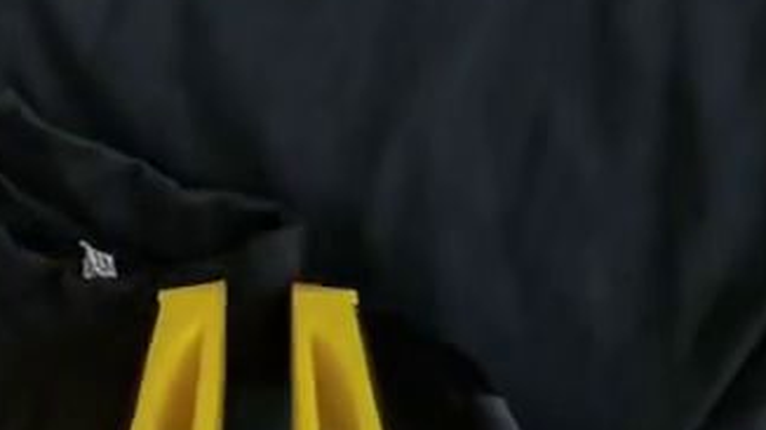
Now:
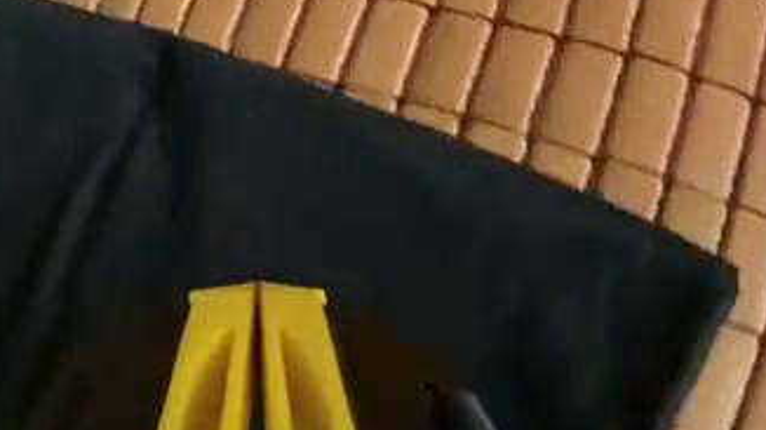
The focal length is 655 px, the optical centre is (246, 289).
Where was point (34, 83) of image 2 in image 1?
out of view
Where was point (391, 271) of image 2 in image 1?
out of view
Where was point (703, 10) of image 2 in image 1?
out of view
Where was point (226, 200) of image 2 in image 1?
out of view
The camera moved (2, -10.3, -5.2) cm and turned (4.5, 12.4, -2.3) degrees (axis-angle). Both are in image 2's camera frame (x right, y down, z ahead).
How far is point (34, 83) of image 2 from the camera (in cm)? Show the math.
In image 1: out of view, so can't triangulate
Depth by eye ≈ 26.9 cm
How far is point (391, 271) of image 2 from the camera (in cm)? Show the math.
In image 1: out of view, so can't triangulate
Depth by eye ≈ 21.5 cm
